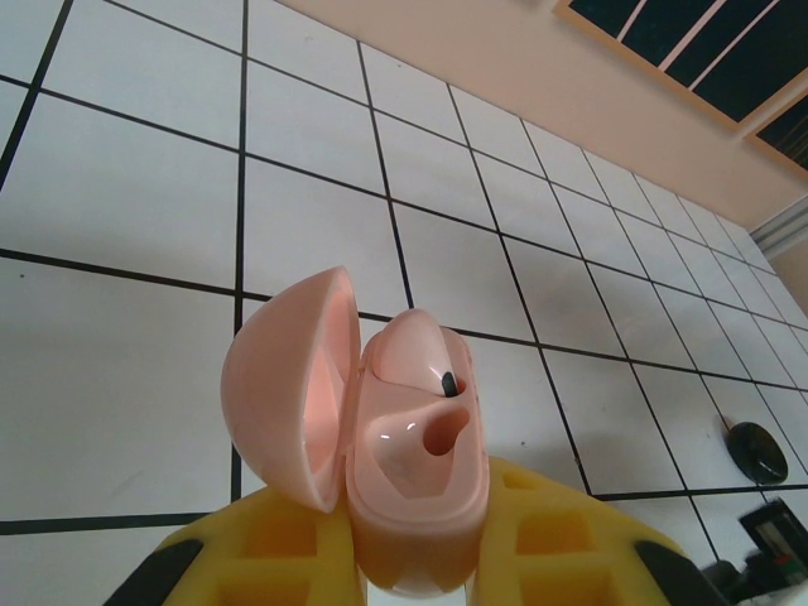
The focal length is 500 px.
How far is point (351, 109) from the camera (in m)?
0.377
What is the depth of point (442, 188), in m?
0.382
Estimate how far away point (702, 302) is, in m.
0.532
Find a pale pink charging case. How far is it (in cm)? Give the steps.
Location: (316, 423)
Endpoints: (258, 311), (482, 521)
Size in the image = √((482 - 258)² + (521 - 311)²) = 307 px
Actual size ≈ 4.7 cm
Distance = focal length × actual size / size in the image = 500 × 4.7 / 307 = 7.7 cm
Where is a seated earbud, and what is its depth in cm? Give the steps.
Location: (410, 356)
Endpoints: (377, 339), (448, 357)
Size in the image = √((448 - 377)² + (357 - 339)²) = 73 px
Actual size ≈ 1.4 cm
Distance = focal length × actual size / size in the image = 500 × 1.4 / 73 = 9.6 cm
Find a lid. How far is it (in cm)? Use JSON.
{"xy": [293, 359], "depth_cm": 7.3}
